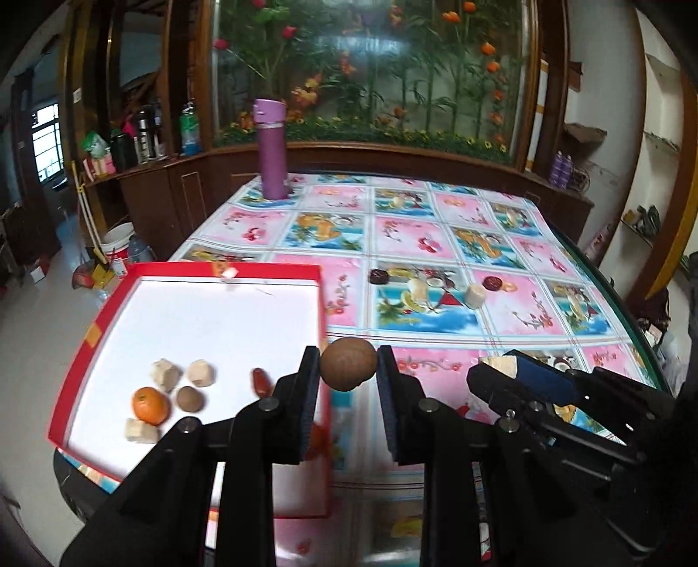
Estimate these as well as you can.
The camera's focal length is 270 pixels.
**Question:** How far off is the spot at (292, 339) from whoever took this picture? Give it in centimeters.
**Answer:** 25.7 cm

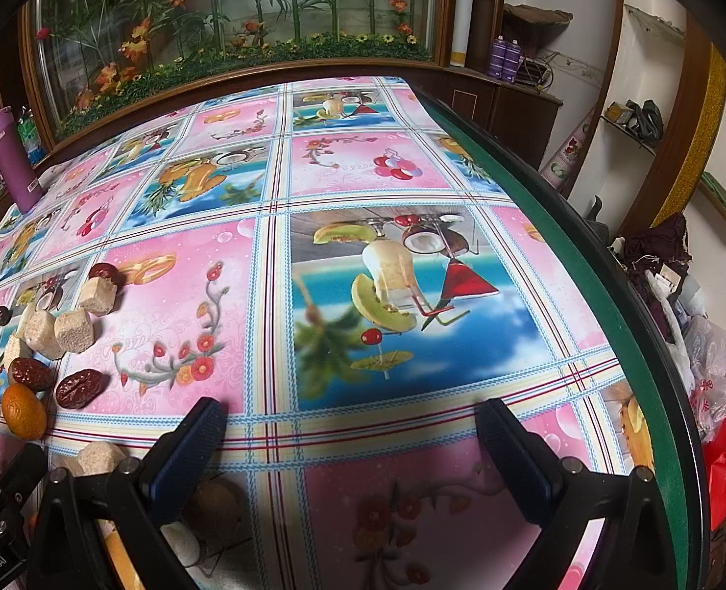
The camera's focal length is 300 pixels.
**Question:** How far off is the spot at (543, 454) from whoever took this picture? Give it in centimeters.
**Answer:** 6.7 cm

